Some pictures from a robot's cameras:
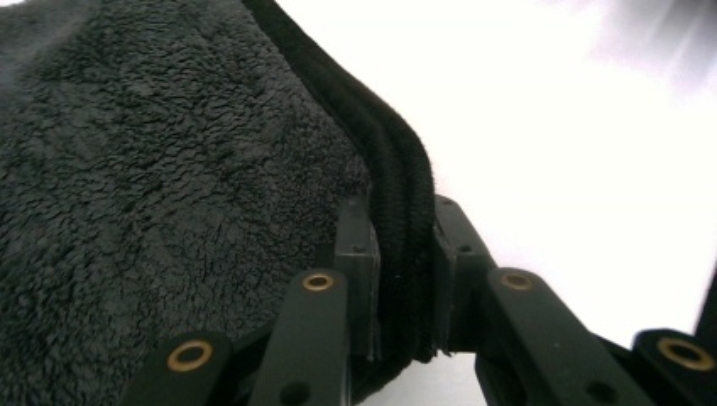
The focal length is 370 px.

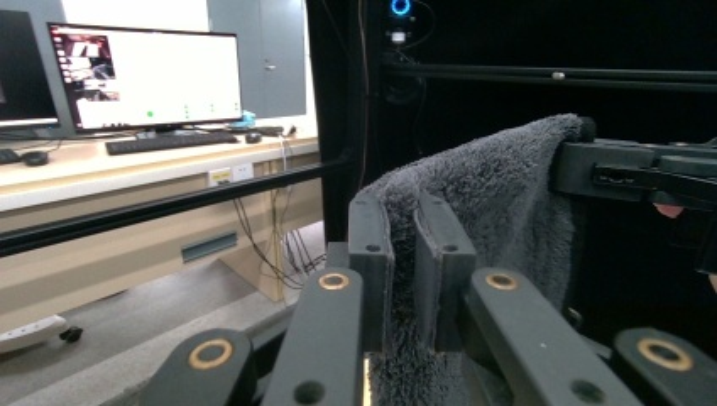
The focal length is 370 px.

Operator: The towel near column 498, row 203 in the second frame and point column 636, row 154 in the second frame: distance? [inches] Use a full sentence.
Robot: The estimated distance from point column 636, row 154 in the second frame to the towel near column 498, row 203 in the second frame is 2.6 inches.
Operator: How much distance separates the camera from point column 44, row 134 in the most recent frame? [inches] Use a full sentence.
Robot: Point column 44, row 134 in the most recent frame sits 51.7 inches from the camera.
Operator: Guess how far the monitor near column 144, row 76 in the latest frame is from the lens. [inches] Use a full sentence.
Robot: The estimated depth of the monitor near column 144, row 76 in the latest frame from the camera is 53.5 inches.
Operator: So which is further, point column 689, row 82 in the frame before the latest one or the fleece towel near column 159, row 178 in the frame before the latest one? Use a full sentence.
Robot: For point column 689, row 82 in the frame before the latest one versus the fleece towel near column 159, row 178 in the frame before the latest one, the deeper object is point column 689, row 82 in the frame before the latest one.
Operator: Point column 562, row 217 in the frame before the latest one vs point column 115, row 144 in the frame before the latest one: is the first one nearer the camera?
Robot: no
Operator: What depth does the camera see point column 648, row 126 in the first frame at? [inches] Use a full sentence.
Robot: From the lens, point column 648, row 126 in the first frame is about 8.1 inches away.
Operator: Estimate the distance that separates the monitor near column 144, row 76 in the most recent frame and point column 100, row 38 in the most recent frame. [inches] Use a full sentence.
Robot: The estimated distance from point column 100, row 38 in the most recent frame to the monitor near column 144, row 76 in the most recent frame is 6.7 inches.
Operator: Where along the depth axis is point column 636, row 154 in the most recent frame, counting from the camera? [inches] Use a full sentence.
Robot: The camera is separated from point column 636, row 154 in the most recent frame by 6.4 inches.
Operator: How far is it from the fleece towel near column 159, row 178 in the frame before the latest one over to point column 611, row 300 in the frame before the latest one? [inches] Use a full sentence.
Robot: The distance from the fleece towel near column 159, row 178 in the frame before the latest one to point column 611, row 300 in the frame before the latest one is 7.3 inches.
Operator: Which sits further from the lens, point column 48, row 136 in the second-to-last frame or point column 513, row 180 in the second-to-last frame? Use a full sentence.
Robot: For point column 513, row 180 in the second-to-last frame versus point column 48, row 136 in the second-to-last frame, the deeper object is point column 513, row 180 in the second-to-last frame.
